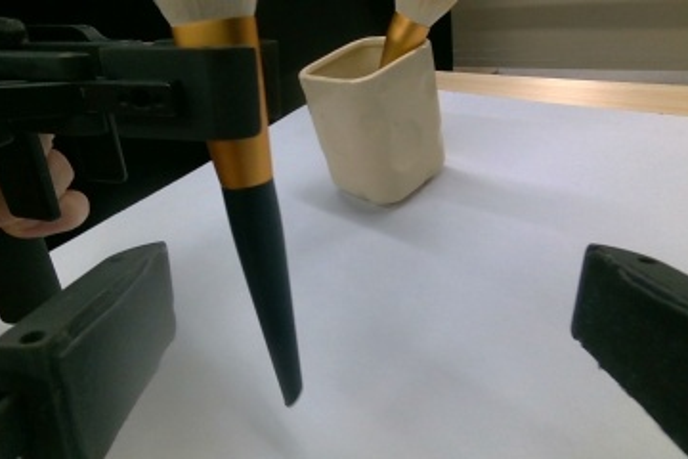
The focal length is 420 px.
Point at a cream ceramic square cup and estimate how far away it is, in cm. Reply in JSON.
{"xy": [375, 111], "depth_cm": 28.3}
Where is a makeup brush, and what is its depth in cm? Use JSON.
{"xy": [211, 23], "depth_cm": 10.0}
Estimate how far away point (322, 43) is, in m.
0.94
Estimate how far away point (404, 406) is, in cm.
20.4
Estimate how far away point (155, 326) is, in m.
0.08
